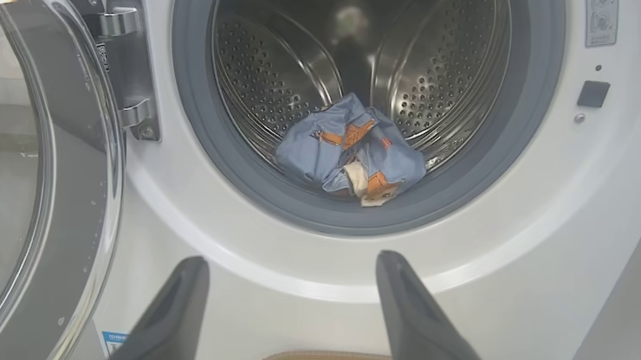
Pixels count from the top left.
What is the distance between the camera and the surface at (509,145)?
Answer:
0.401 m
What is the distance between the camera and the surface at (239,308)?
Answer:
0.475 m
What is the distance between the camera and the surface at (385,0)?
Answer:
0.679 m
What is the distance between the camera and the surface at (137,175)?
Answer:
0.414 m
What is the distance between the camera and the surface at (493,306)?
Answer:
0.463 m
What is the distance between the camera and the surface at (437,280)?
Answer:
0.462 m
Tell me how far into the scene the surface at (426,152) sits, measured from the camera.
Answer:
0.487 m
What's the straight distance from the surface at (239,308) over to the surface at (137,175)?
Answer:
0.188 m
